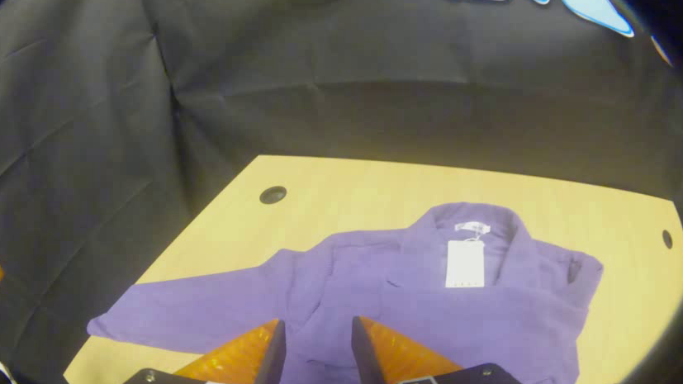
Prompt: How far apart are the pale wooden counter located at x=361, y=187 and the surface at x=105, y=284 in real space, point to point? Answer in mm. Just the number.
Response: 938

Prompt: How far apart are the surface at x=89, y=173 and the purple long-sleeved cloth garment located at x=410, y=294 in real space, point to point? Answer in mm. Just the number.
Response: 915

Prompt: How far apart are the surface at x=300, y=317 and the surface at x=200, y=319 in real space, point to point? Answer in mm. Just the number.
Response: 135

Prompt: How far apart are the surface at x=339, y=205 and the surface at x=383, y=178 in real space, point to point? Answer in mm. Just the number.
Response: 113

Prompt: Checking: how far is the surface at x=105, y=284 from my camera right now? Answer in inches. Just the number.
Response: 23

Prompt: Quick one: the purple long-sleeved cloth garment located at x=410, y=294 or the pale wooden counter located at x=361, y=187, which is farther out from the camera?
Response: pale wooden counter

